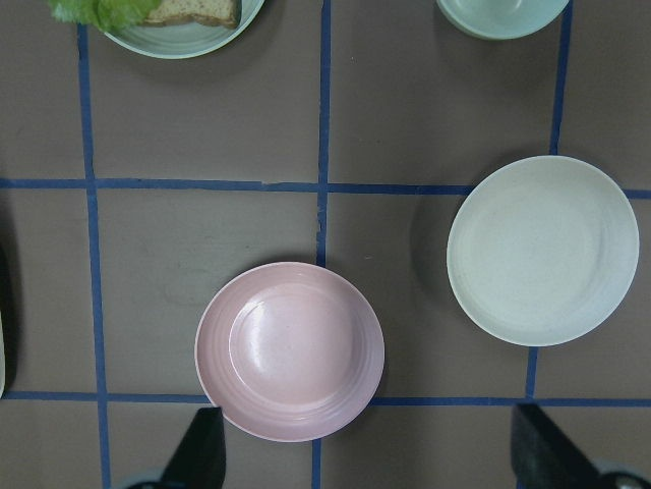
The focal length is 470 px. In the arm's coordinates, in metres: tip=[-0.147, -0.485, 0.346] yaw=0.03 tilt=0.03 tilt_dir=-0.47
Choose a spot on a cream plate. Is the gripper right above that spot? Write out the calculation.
Cream plate: at (543, 251)
Going straight down, the gripper lands at: (334, 258)
Error right in the picture ≈ 0.227 m
Error up in the picture ≈ 0.002 m
Picture right, in the arm's axes = (cos(yaw), sin(yaw)) = (cos(0.03), sin(0.03)) = (1.000, 0.030)
Picture up, in the arm's axes = (-sin(yaw), cos(yaw)) = (-0.030, 1.000)
Move = error right * picture right + error up * picture up = 0.227 * (1.000, 0.030) + 0.002 * (-0.030, 1.000) = (0.227, 0.009) m
New position = tip + move = (-0.147, -0.485) + (0.227, 0.009) = (0.080, -0.476) m
Distance to move = sqrt(0.227^2 + 0.009^2) = 0.227 m
Lined up (within 0.02 m)? 0.227 >= 0.02, so no
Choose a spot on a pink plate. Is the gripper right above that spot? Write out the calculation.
Pink plate: at (291, 350)
Going straight down, the gripper lands at: (334, 258)
Error right in the picture ≈ -0.049 m
Error up in the picture ≈ -0.103 m
Picture right, in the arm's axes = (cos(yaw), sin(yaw)) = (cos(0.03), sin(0.03)) = (1.000, 0.030)
Picture up, in the arm's axes = (-sin(yaw), cos(yaw)) = (-0.030, 1.000)
Move = error right * picture right + error up * picture up = -0.049 * (1.000, 0.030) + (-0.103) * (-0.030, 1.000) = (-0.046, -0.104) m
New position = tip + move = (-0.147, -0.485) + (-0.046, -0.104) = (-0.193, -0.589) m
Distance to move = sqrt((-0.046)^2 + (-0.104)^2) = 0.114 m
Lined up (within 0.02 m)? 0.114 >= 0.02, so no
